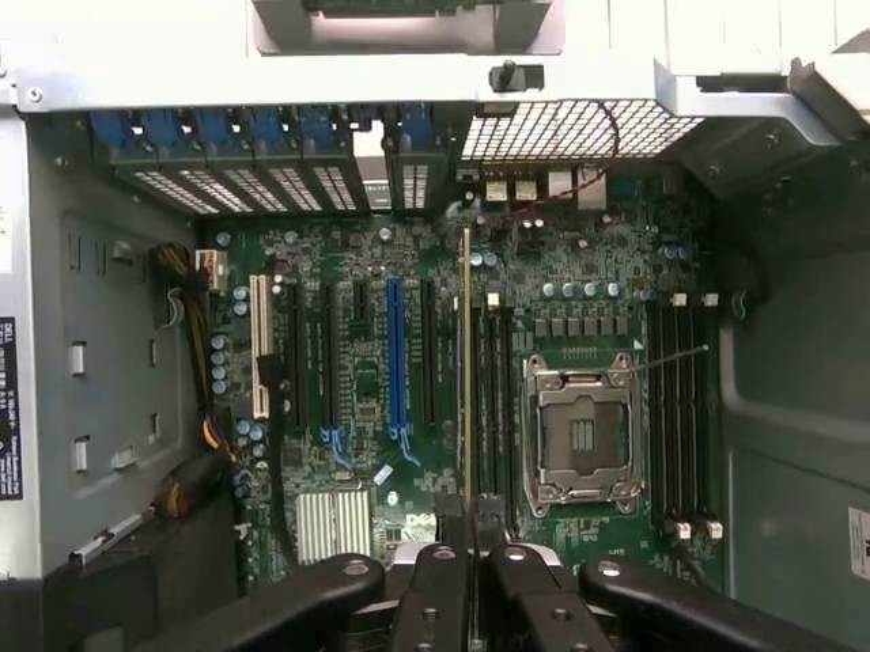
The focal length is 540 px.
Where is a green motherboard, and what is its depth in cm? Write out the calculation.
Location: (585, 288)
Opposite edges: (214, 389), (715, 367)
Apparent size = √((715 − 214)² + (389 − 367)²) = 501 px
Real size ≈ 31.5 cm
Distance = focal length × real size / apparent size = 540 × 31.5 / 501 = 34.0 cm
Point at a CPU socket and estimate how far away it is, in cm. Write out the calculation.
Location: (581, 413)
Opposite edges: (580, 370), (583, 501)
Apparent size = √((583 − 580)² + (501 − 370)²) = 131 px
Real size ≈ 8.3 cm
Distance = focal length × real size / apparent size = 540 × 8.3 / 131 = 34.2 cm
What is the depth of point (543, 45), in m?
0.355
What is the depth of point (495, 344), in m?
0.335
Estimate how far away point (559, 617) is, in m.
0.086
